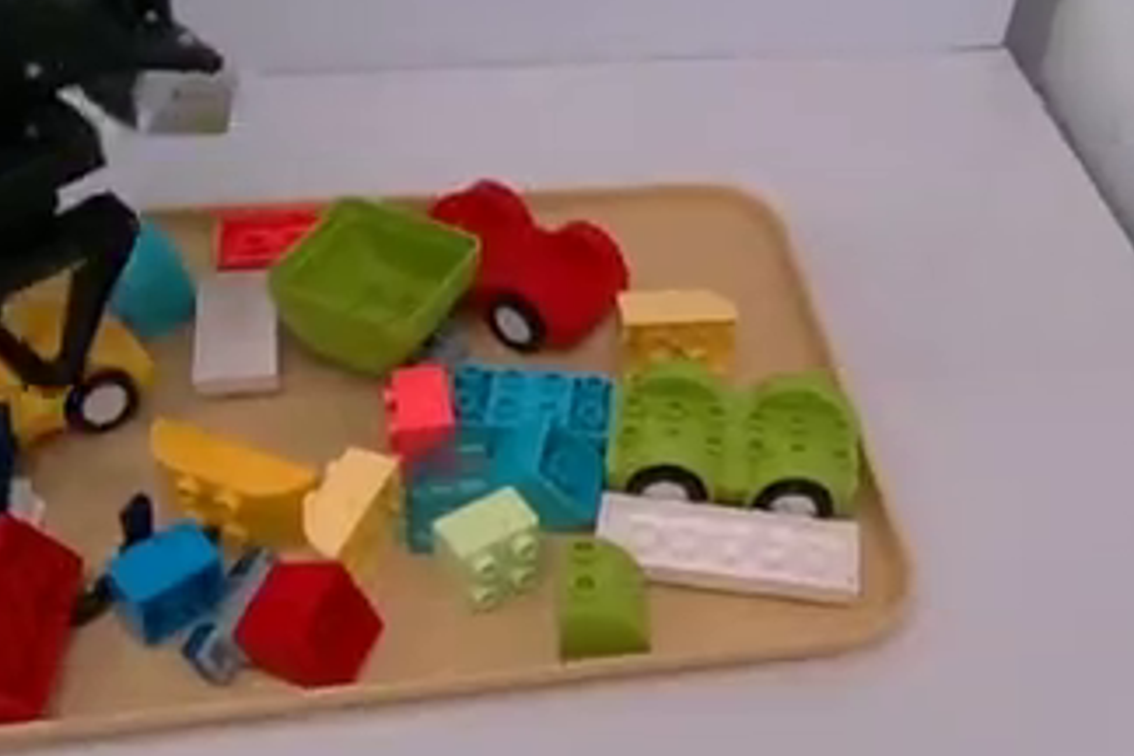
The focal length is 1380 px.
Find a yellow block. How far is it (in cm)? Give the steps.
Position in the image: (236, 488)
Opposite edges: (164, 468), (302, 517)
Span in pixels = √((302 - 164)² + (517 - 468)²) = 146 px
Real span ≈ 5.1 cm
Distance = focal length · real span / span in pixels = 1380 · 5.1 / 146 = 48.2 cm
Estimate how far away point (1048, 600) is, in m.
0.518
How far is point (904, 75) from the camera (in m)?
0.756
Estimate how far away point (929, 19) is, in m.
0.757
